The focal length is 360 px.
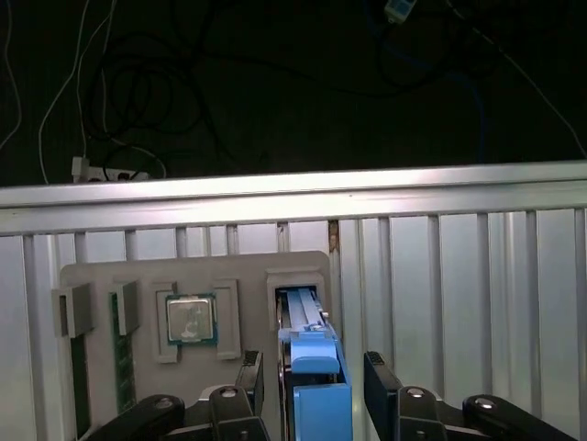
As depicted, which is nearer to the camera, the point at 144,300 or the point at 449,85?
the point at 144,300

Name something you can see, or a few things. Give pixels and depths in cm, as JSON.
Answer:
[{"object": "RAM stick", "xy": [119, 357], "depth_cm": 25.5}, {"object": "disk", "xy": [311, 340], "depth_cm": 14.2}, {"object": "grey fixture tray", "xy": [249, 265], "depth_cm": 27.8}, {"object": "CPU chip", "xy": [192, 321], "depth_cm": 26.5}]

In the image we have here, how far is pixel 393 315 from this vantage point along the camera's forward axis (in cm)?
28.8

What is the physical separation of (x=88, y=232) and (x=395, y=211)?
24.1 centimetres

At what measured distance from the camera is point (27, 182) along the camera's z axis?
1127 millimetres

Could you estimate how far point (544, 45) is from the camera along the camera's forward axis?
111.3 centimetres

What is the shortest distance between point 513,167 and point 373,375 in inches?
9.25

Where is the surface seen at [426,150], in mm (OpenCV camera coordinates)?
(410, -232, 1117)

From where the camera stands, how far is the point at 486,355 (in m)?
0.291

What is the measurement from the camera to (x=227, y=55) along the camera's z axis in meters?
1.095

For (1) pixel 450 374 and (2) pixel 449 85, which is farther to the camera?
(2) pixel 449 85

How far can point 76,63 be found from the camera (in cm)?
111.1

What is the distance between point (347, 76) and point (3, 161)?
1103 millimetres

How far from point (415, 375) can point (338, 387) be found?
0.631 ft

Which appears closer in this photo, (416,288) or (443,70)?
(416,288)

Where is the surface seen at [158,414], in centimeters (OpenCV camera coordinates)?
(-3.6, 5.0, 9.4)

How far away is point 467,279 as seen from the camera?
11.36 inches

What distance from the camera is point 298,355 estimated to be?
13.3 cm
